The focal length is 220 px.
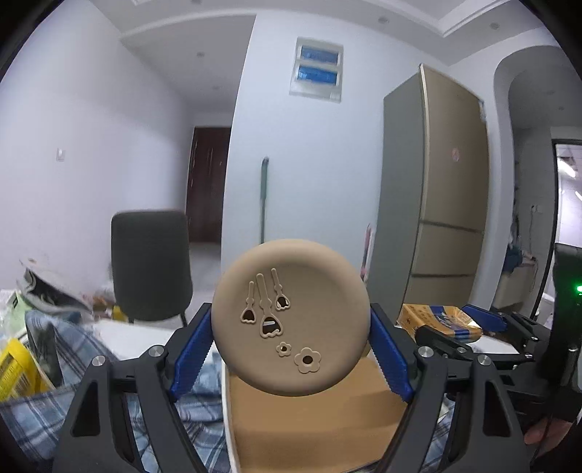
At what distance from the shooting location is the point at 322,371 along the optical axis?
0.301 feet

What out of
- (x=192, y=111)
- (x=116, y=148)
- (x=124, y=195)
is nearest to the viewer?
(x=116, y=148)

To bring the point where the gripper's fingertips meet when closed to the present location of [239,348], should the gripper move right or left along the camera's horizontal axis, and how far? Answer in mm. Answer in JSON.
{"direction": "left", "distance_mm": 24}

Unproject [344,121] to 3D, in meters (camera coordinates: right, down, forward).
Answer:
(0.332, -0.772, 1.209)

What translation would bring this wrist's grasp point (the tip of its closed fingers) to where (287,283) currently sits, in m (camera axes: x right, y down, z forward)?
(-0.001, -0.017, -0.026)

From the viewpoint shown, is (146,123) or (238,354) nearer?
(238,354)

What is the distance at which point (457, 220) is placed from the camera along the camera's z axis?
87.0 cm

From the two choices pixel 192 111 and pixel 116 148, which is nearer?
pixel 116 148

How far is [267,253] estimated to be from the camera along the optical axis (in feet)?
0.348

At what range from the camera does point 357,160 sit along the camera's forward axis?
126.9 centimetres

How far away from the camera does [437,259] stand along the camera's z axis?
908 mm

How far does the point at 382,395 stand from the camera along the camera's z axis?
245mm

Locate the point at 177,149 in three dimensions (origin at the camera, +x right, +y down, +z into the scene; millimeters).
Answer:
(-1792, -1517, 2963)

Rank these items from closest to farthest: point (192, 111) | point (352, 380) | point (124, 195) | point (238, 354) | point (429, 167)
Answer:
1. point (238, 354)
2. point (352, 380)
3. point (429, 167)
4. point (124, 195)
5. point (192, 111)

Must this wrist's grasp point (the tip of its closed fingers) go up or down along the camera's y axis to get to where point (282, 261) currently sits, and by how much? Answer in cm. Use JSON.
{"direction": "up", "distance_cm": 2.7}

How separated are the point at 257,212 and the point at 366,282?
2.806 feet

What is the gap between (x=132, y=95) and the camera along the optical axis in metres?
1.453

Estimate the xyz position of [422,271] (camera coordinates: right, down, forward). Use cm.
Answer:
(62.1, 12.1, 91.7)

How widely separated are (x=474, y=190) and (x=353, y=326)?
1.232 meters

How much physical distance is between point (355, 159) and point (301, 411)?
133.7 centimetres

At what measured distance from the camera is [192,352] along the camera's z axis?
0.257 ft

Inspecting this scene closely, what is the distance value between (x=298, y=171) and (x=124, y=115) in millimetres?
1891

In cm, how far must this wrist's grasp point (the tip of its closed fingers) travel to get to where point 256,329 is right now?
3.5

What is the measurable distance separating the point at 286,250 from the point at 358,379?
283mm

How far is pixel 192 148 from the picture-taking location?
3518 millimetres
